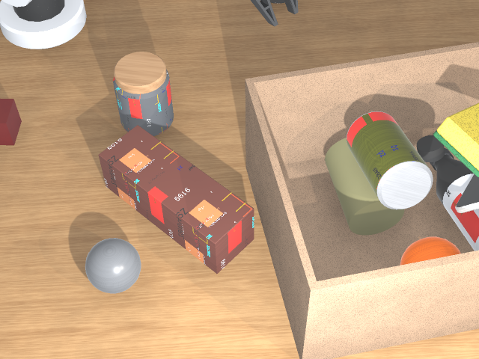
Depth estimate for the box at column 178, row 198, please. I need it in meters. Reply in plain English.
Somewhere near 0.945m.
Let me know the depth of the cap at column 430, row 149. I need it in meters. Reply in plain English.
Depth: 1.003m.
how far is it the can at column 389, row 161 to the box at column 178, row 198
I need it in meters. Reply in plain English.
0.262m
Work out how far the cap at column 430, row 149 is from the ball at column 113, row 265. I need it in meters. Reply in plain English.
It's about 0.435m.
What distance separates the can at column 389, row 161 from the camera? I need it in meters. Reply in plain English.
That's 0.857m.
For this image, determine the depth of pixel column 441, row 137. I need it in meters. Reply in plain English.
About 0.861m from the camera.
